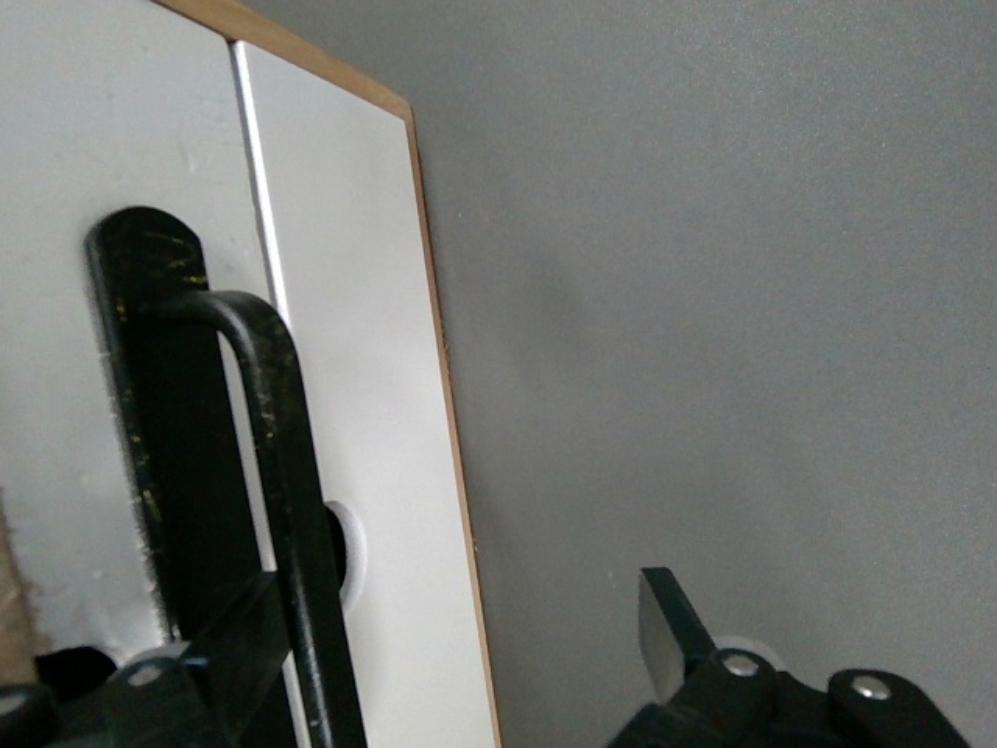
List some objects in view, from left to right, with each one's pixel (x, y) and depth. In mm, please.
- black metal door handle: [161, 315]; 136 mm
- white wooden cabinet: [295, 172]; 197 mm

